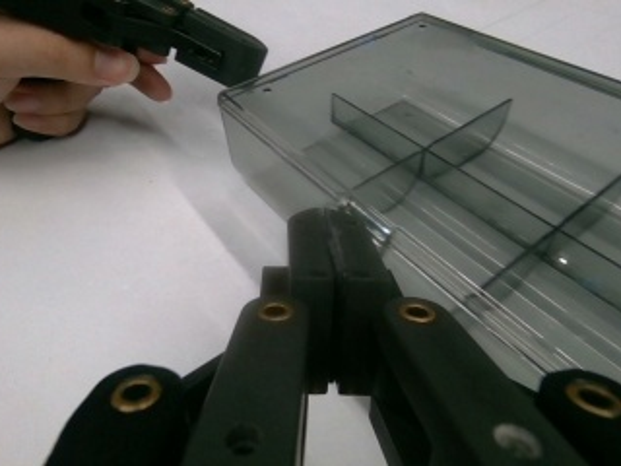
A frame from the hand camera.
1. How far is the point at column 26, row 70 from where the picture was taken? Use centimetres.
Approximately 18.1 centimeters.
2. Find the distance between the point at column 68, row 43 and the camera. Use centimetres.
Somewhere near 17.9 centimeters.
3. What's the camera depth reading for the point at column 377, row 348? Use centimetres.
Maybe 7.4 centimeters.
